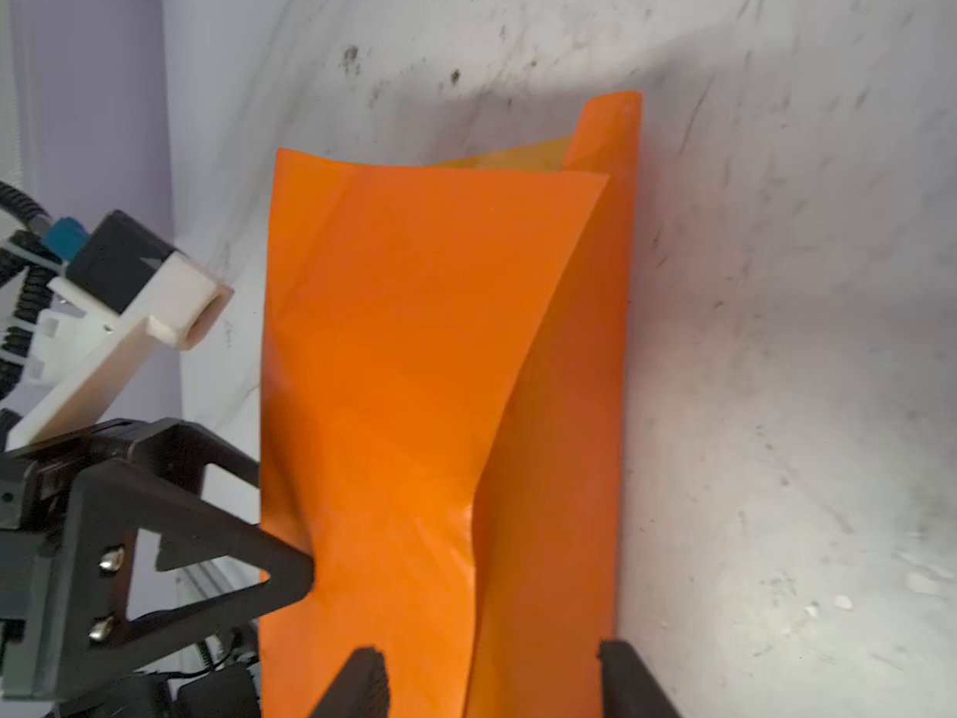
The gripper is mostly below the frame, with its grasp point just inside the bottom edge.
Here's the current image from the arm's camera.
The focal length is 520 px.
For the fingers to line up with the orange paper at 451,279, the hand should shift 1.1 centimetres left.
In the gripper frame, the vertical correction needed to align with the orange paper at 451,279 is 4.4 centimetres up.
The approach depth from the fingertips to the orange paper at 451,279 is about 8.6 centimetres.
